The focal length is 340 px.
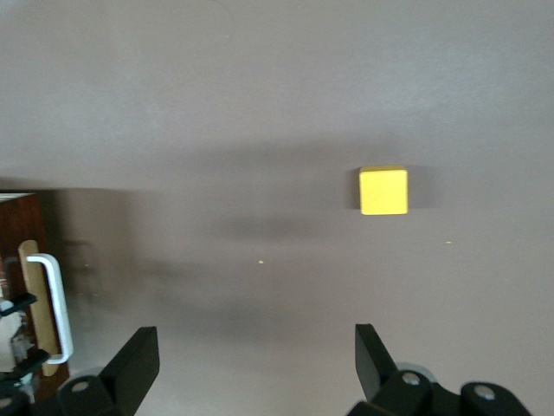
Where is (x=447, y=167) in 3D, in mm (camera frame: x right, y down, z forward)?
(198, -49, 392)

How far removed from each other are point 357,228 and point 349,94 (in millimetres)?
166

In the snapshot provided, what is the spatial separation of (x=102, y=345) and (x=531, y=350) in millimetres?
669

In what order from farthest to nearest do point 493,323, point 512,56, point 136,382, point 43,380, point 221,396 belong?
point 221,396
point 43,380
point 493,323
point 512,56
point 136,382

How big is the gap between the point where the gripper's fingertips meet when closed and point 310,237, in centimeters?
29.6

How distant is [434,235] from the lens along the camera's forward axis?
0.415 metres

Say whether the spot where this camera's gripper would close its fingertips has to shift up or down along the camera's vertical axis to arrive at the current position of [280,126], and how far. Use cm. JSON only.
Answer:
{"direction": "up", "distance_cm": 16.5}

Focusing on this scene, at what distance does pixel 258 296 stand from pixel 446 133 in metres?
0.332

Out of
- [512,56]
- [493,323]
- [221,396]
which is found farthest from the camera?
[221,396]

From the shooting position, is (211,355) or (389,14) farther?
(211,355)

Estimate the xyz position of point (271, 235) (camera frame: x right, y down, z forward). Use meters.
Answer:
(-0.011, 0.036, 0.468)

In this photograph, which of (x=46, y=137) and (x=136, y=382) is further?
(x=46, y=137)

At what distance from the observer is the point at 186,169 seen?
47.5cm

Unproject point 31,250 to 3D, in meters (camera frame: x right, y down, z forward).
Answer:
(-0.340, 0.056, 0.456)

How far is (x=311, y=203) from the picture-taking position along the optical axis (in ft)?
1.454

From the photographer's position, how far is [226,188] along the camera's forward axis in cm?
46.8

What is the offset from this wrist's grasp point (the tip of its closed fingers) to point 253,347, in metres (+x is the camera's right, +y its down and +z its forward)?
(-0.029, 0.155, 0.358)

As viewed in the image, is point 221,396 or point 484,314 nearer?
point 484,314

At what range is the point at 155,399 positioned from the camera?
0.604m

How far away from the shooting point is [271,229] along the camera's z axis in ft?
1.528

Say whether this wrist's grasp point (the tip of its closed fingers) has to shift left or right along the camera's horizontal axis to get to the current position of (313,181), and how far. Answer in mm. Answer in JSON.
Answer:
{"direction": "right", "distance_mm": 56}

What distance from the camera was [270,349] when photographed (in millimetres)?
515

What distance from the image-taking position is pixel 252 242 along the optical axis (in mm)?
478

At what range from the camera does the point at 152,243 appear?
0.521 metres

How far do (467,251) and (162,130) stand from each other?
433 millimetres

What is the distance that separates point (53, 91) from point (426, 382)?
1.963 ft

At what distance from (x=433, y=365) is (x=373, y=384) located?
407mm
